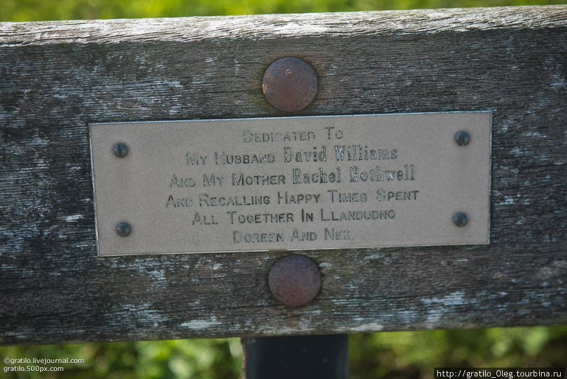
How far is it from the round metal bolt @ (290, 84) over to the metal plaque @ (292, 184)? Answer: ~3.8 cm
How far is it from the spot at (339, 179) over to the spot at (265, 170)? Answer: ~2.9 cm
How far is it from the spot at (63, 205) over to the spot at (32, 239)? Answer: ~1.9 cm
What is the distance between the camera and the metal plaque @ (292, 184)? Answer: ~22.6 cm
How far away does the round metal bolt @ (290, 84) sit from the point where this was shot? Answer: ~21.9 cm
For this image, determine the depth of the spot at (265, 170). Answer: ~22.5 cm
